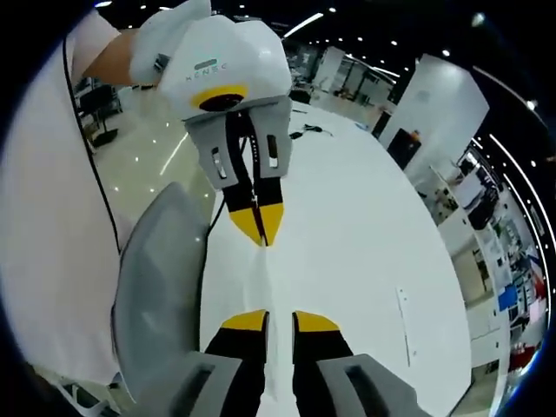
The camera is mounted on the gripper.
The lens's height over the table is 16.1 in.
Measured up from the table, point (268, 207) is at 11.5 in.
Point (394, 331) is 0.0 in above the table.
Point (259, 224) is 10.7 in above the table.
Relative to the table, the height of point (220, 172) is 12.4 in.
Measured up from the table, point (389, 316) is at 0.0 in.
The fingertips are 11.1 in off the table.
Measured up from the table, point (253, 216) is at 11.1 in.
